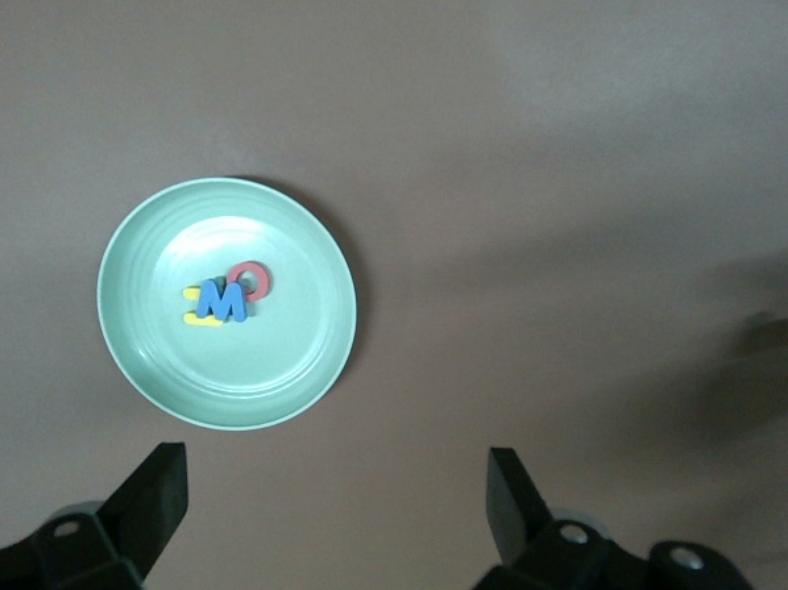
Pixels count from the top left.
Measured in the wrist cam image, the blue letter seen at (212, 303)'s vertical distance from the end effector's aim line is 2.3 centimeters up.
The lateral offset of the blue letter seen at (212, 303) from the gripper fingertips is 11.2 centimeters left.
The lateral shift required before the jaws line up with the green plate seen at (227, 373) is 10.8 centimeters left.
Ignoring sideways offset, the green plate seen at (227, 373) is ahead of the fingertips along the gripper's pointing direction by 25.3 centimeters.
